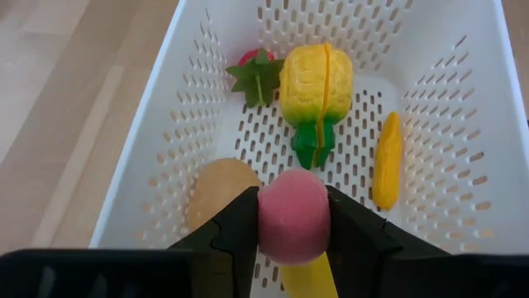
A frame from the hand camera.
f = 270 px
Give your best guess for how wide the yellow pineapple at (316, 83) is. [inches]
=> About 1.7 in.
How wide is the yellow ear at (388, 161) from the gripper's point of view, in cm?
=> About 1.6 cm.
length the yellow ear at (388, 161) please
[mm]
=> About 67 mm.
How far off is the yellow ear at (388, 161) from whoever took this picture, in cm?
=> About 17.2 cm.
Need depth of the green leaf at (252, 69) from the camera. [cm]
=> About 17.8 cm.
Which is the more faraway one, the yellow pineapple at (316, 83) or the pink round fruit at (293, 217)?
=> The yellow pineapple.
